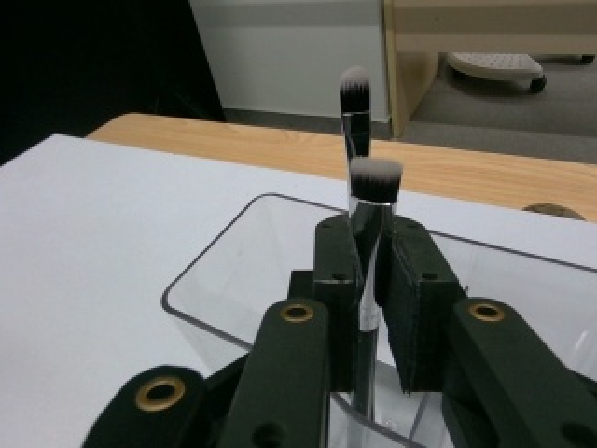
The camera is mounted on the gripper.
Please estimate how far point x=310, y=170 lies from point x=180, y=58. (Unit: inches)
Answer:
47.8 inches
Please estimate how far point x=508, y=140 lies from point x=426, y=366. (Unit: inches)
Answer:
57.2 inches
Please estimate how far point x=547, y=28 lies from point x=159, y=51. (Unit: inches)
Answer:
46.9 inches
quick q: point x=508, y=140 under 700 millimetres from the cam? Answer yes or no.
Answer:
no
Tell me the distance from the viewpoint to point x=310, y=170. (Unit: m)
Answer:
0.382 metres
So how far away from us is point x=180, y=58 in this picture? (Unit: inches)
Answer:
55.3 inches
